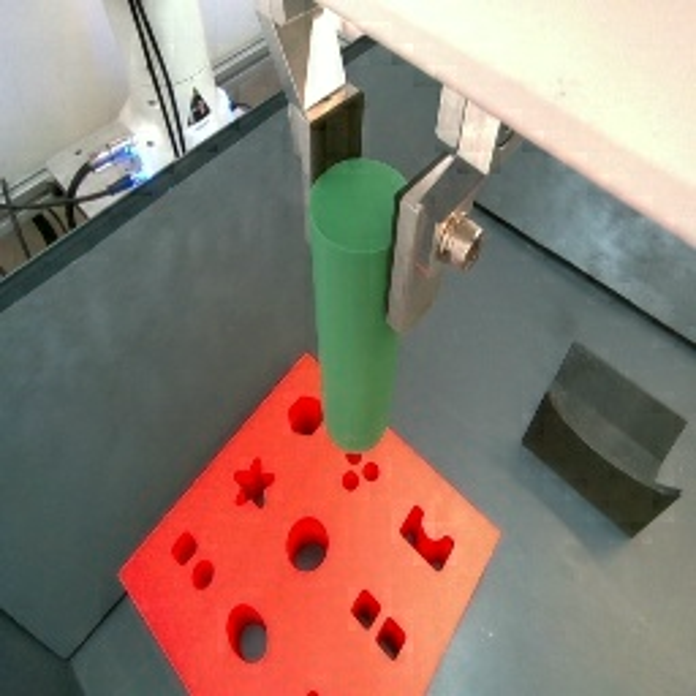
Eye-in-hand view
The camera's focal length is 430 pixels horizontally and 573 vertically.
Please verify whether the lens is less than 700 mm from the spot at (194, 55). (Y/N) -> Y.
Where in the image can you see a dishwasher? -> Not in this picture.
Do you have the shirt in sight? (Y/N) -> N.
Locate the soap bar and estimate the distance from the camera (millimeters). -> Not visible.
